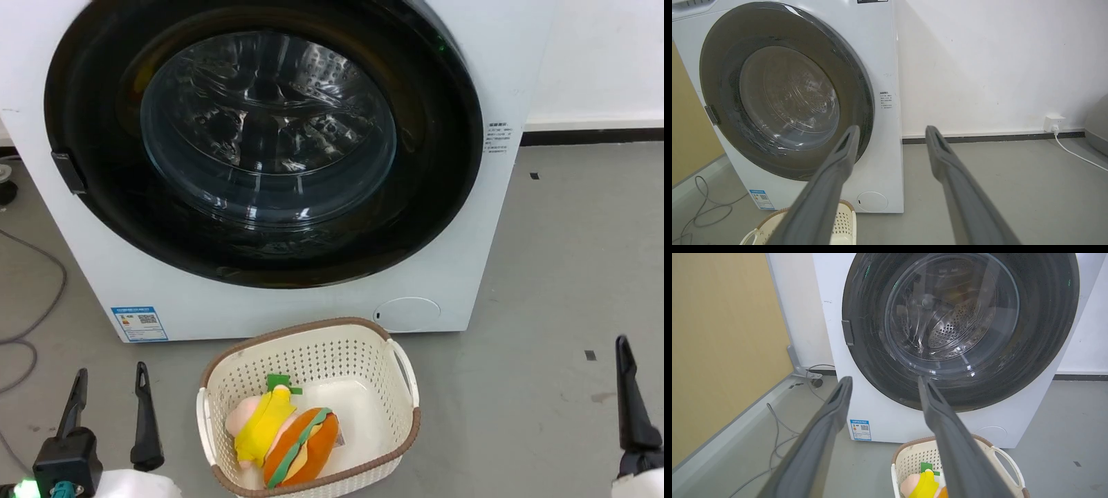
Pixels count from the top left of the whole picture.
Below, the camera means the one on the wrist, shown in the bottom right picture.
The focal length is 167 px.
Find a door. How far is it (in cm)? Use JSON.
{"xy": [1043, 338], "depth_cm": 34.9}
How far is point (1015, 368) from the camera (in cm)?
39.3
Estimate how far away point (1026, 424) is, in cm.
52.1
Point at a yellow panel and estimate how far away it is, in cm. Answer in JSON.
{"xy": [716, 354], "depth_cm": 64.6}
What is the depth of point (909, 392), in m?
0.468
